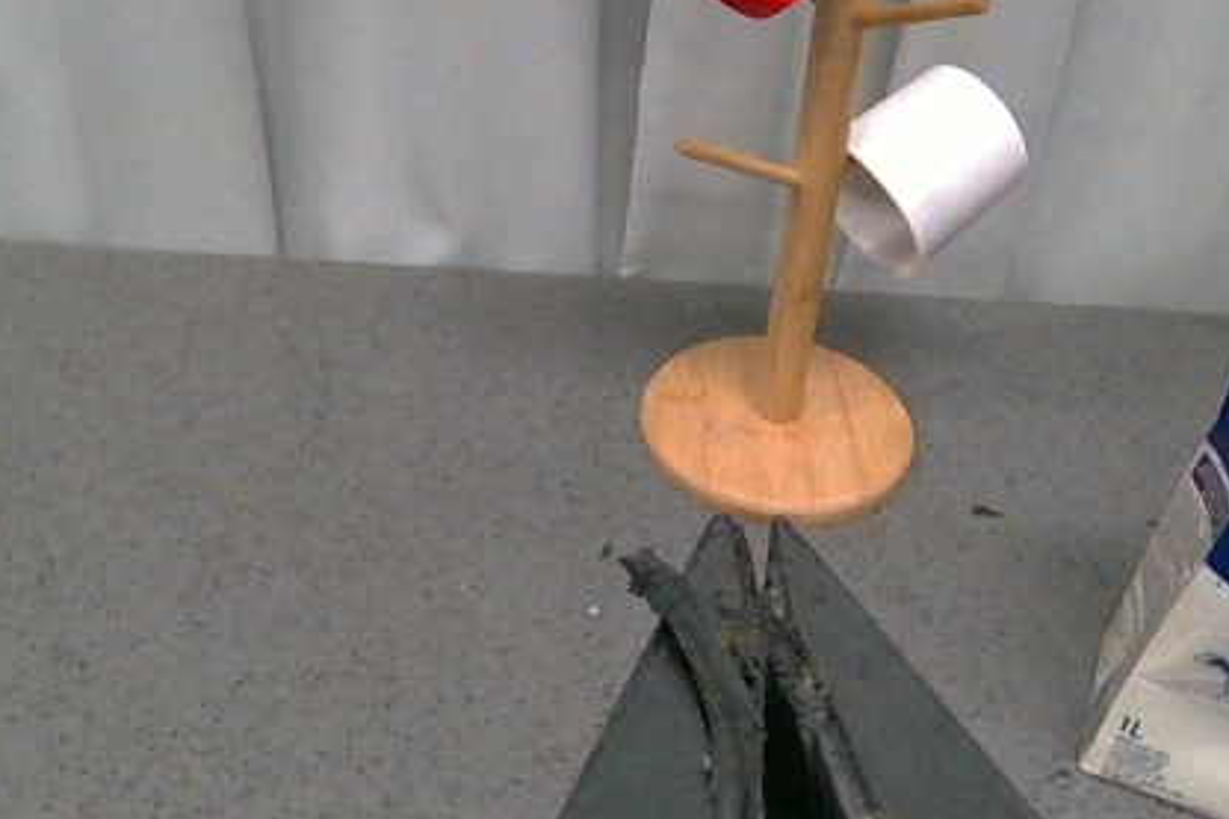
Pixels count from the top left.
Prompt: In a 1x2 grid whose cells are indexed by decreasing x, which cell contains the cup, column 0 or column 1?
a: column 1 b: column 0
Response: b

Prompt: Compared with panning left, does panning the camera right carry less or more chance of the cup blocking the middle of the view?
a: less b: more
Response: b

